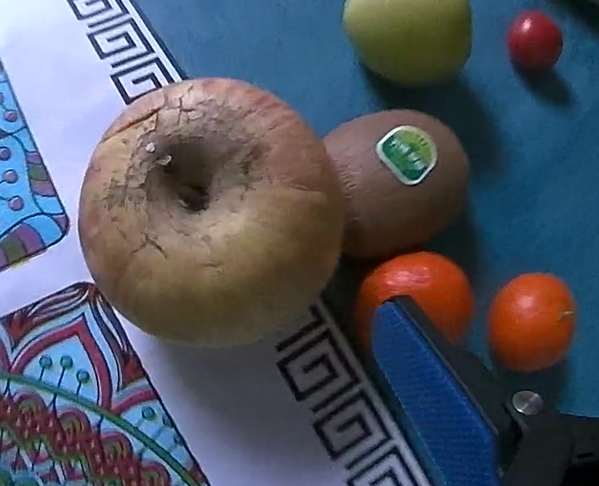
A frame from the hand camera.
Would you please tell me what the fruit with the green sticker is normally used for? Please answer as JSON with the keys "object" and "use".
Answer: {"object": "kiwi", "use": "Eating, usually peeled or scooped out of its skin"}
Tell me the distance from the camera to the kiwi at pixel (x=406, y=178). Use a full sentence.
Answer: The estimated depth of the kiwi at pixel (x=406, y=178) from the camera is 5.9 inches.
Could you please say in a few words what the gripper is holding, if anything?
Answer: Nothing that can be seen.
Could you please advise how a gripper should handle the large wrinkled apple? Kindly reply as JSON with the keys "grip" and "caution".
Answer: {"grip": "Open wide and close gently around its sides", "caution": "Avoid squeezing hard, as the wrinkled skin may bruise or split"}
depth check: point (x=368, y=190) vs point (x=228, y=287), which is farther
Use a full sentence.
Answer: Of point (x=368, y=190) and point (x=228, y=287), the one farther from the camera is point (x=368, y=190).
